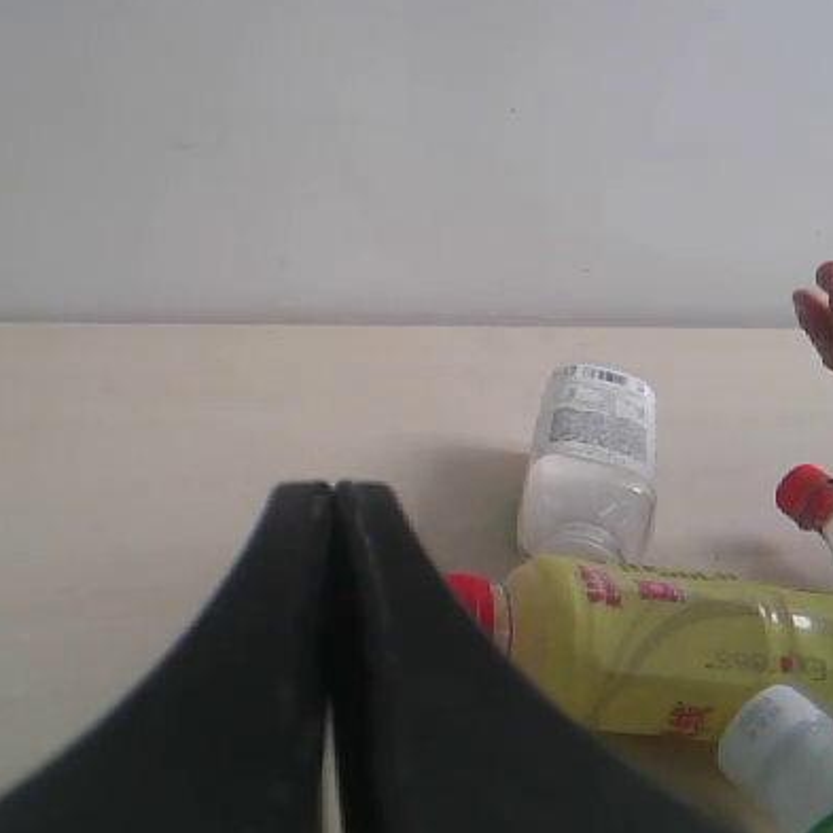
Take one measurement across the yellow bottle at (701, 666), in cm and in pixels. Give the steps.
Real span ≈ 5.8 cm
Edge pixels: (694, 738), (711, 576)
Apparent span = √((711 − 694)² + (738 − 576)²) = 163 px
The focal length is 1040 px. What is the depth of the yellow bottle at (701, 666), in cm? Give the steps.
Distance from the camera = focal length × real span / apparent span = 1040 × 5.8 / 163 = 37.0 cm
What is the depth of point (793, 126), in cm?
80.2
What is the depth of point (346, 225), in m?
0.739
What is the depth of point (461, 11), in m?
0.692
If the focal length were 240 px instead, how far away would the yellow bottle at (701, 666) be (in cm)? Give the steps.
Distance from the camera = focal length × real span / apparent span = 240 × 5.8 / 163 = 8.5 cm
